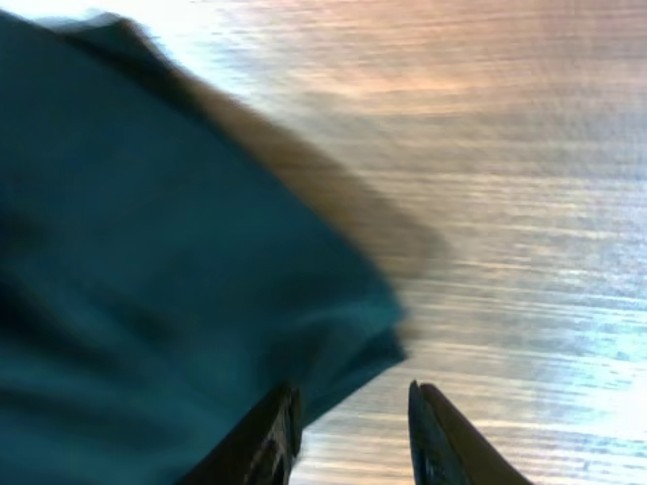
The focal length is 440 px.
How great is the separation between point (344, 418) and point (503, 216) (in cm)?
10.4

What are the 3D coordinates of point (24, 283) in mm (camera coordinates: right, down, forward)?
(-127, 18, 195)

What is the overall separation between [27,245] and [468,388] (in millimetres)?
190

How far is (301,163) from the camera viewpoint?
158 mm

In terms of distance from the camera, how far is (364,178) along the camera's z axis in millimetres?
155

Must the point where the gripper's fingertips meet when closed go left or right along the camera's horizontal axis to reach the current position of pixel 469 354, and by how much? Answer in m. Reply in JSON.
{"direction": "right", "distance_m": 0.049}

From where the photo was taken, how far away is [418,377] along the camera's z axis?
0.171m

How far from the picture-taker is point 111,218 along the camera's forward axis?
0.179m

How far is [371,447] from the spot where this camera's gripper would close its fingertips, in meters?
0.104

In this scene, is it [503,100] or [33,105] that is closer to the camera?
[503,100]

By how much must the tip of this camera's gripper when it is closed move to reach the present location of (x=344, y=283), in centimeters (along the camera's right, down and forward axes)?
(0.1, -1.9, 7.0)

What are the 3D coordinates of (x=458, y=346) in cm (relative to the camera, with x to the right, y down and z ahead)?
(5.2, 4.0, 16.4)

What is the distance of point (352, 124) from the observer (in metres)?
0.151

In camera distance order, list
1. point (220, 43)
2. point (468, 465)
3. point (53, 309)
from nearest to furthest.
point (468, 465) < point (220, 43) < point (53, 309)

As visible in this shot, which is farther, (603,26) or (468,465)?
(603,26)

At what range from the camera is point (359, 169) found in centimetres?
15.5

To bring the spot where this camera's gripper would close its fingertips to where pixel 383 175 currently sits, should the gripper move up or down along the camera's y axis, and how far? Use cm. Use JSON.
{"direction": "up", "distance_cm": 5.8}

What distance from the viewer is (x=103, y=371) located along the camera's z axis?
0.199 m

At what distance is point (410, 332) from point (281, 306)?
5.1 centimetres

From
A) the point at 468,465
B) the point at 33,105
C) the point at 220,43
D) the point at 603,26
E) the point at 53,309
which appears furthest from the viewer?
the point at 53,309

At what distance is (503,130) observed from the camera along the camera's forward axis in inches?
5.57

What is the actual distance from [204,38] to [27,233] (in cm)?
11.1

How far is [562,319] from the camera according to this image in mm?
153

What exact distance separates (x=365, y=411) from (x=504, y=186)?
10.5 cm

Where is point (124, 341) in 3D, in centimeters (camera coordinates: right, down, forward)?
(-8.4, 4.2, 19.3)

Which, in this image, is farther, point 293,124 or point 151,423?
point 151,423

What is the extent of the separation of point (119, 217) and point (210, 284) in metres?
0.045
